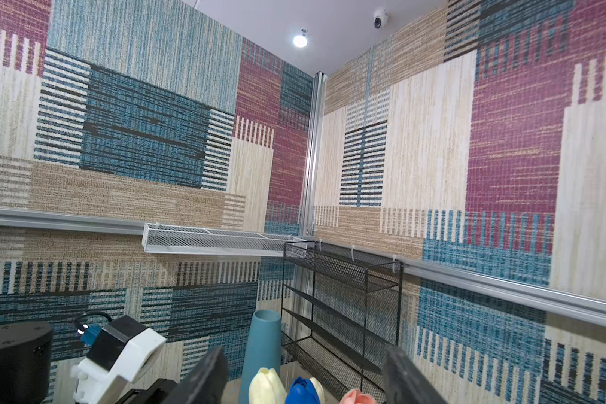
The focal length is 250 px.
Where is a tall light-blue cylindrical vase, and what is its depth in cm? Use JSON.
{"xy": [262, 354], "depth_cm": 59.8}
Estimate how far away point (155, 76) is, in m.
0.621
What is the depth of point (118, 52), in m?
0.575
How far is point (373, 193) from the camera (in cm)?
69.8
